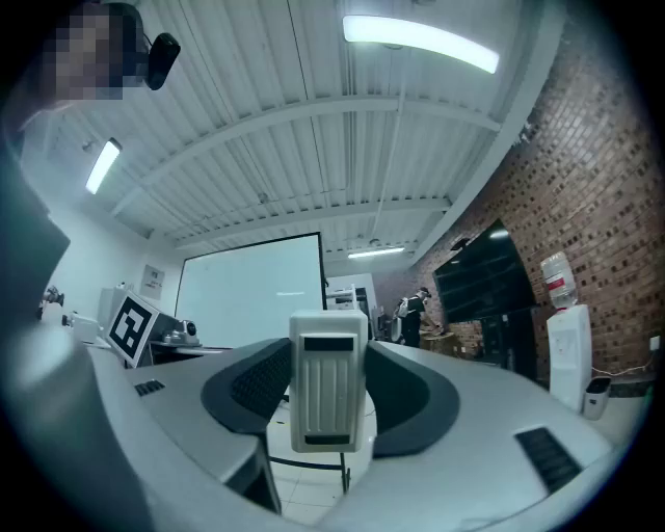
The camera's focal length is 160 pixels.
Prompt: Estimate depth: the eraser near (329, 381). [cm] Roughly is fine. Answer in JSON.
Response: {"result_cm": 9}

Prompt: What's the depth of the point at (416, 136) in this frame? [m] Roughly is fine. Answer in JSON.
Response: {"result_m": 1.27}

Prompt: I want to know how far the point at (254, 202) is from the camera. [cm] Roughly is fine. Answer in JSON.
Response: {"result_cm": 203}

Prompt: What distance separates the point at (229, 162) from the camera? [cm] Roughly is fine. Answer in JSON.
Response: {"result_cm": 141}

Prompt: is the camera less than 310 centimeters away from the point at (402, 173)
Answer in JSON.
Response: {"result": true}

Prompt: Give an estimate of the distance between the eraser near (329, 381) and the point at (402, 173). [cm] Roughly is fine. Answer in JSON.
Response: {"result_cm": 222}

